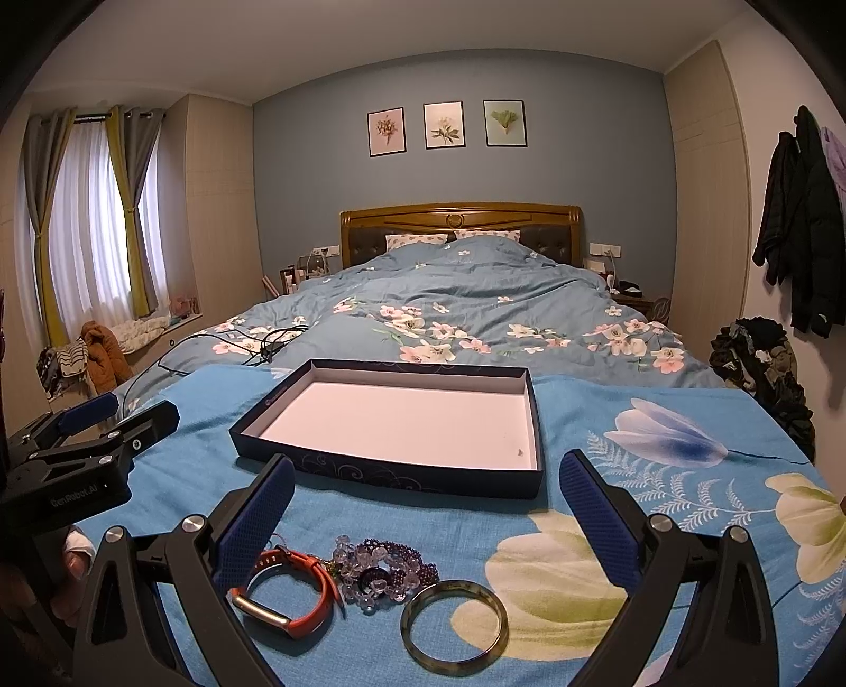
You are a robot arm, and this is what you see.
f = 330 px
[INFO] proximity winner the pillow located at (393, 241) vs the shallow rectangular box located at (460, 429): the shallow rectangular box
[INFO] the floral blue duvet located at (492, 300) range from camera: 120.9 centimeters
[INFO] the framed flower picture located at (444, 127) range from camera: 191.9 centimeters
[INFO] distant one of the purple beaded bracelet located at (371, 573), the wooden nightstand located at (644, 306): the wooden nightstand
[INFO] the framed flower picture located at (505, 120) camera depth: 179.8 centimeters
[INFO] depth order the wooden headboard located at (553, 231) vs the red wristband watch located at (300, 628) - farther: the wooden headboard
